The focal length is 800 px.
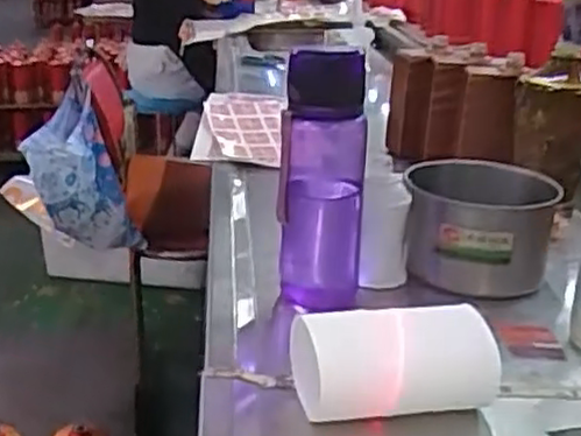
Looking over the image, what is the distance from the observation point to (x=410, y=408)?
0.579 metres

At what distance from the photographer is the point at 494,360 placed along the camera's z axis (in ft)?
1.868

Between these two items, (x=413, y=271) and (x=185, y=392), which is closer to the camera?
(x=413, y=271)

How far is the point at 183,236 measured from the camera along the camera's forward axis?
1.669 m

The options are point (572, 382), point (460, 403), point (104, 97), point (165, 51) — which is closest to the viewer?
point (460, 403)

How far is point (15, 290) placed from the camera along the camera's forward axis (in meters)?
2.231

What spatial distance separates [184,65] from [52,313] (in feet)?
3.017

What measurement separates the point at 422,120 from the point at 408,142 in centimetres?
3.7

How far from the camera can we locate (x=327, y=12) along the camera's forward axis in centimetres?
264.2

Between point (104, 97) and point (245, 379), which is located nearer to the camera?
point (245, 379)

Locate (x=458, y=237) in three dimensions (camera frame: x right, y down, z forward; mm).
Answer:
(148, 16, 751)

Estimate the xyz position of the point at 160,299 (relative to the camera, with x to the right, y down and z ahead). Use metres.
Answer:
(-0.371, 0.230, 2.266)

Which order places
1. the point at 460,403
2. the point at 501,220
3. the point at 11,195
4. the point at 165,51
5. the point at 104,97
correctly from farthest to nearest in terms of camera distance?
the point at 165,51
the point at 11,195
the point at 104,97
the point at 501,220
the point at 460,403

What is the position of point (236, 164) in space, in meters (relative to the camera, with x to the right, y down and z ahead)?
(-0.075, -0.074, 1.117)

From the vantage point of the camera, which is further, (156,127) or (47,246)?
(156,127)

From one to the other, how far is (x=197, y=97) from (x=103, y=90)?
0.850 meters

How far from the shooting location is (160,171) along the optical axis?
5.791ft

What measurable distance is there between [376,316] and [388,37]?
5.475 ft

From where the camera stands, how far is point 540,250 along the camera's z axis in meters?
0.745

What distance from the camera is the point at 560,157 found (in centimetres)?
95.6

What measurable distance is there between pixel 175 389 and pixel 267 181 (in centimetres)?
98.7

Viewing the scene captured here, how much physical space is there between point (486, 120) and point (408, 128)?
118mm

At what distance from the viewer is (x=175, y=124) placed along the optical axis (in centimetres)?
281.6
